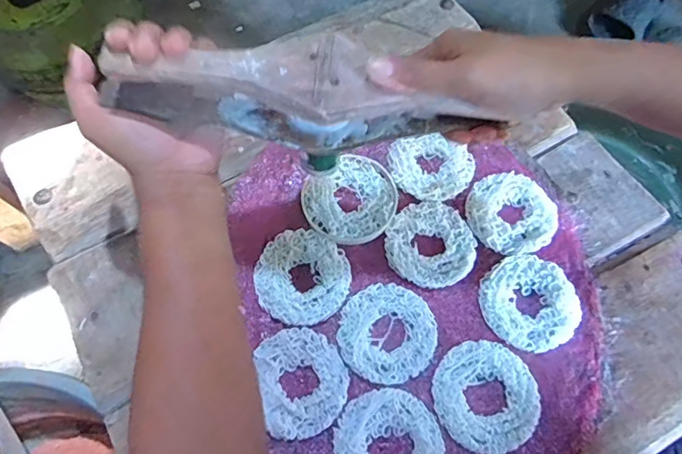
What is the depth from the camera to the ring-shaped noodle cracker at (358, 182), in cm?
46.2
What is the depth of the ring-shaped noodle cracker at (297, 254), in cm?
43.0
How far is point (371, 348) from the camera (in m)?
0.410
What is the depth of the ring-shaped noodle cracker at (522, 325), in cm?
42.6
